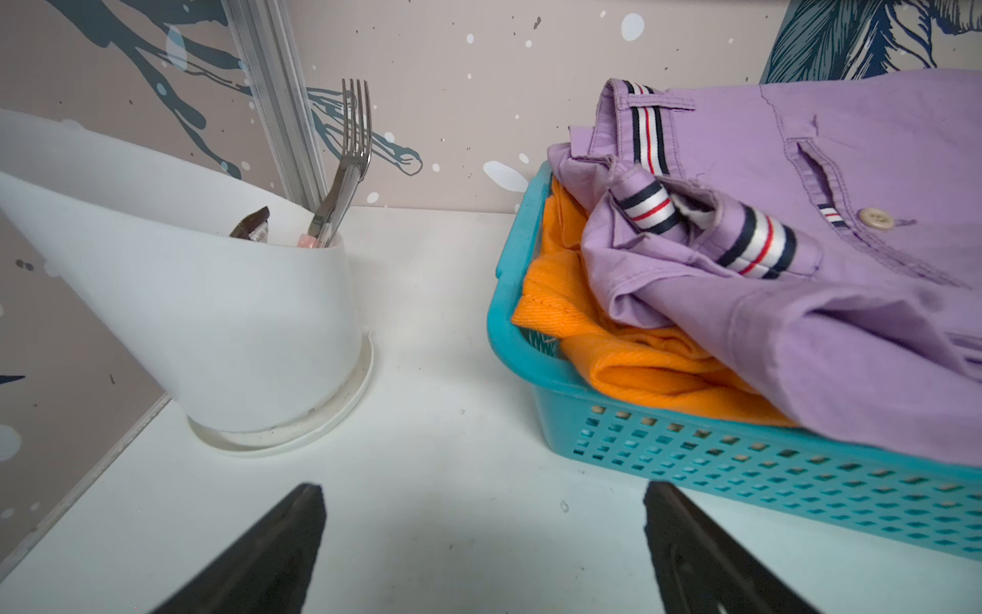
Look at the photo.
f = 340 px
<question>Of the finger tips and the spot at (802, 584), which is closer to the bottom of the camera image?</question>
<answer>the spot at (802, 584)</answer>
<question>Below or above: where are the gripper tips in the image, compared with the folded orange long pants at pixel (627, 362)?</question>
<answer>below</answer>
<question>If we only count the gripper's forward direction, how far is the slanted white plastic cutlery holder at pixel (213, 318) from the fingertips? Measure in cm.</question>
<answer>6.9 cm</answer>
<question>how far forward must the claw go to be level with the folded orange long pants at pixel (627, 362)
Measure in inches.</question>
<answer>1.1 in</answer>
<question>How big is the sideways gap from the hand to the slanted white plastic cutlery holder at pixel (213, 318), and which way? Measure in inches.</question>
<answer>left by 4.7 in</answer>
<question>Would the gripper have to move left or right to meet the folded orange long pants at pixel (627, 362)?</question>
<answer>right</answer>
